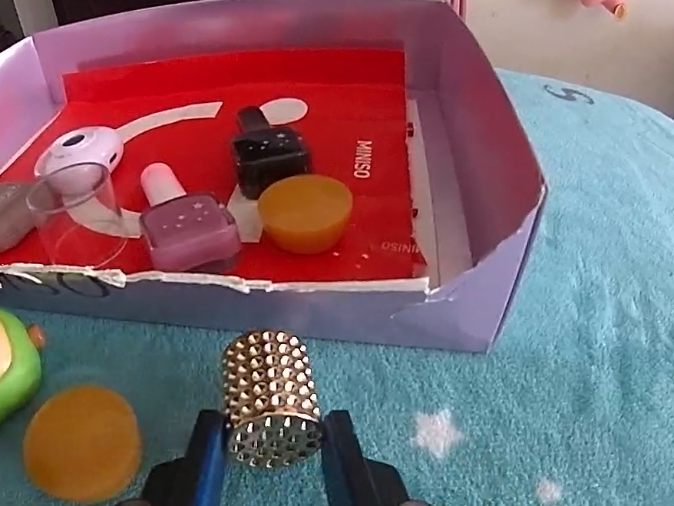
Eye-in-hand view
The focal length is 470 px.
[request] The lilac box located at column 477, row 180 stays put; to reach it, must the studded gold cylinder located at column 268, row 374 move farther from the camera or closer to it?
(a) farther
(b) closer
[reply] a
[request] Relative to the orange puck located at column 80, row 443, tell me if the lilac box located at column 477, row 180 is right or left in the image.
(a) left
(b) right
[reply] b
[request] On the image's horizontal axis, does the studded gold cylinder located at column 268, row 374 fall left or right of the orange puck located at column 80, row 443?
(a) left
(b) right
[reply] b
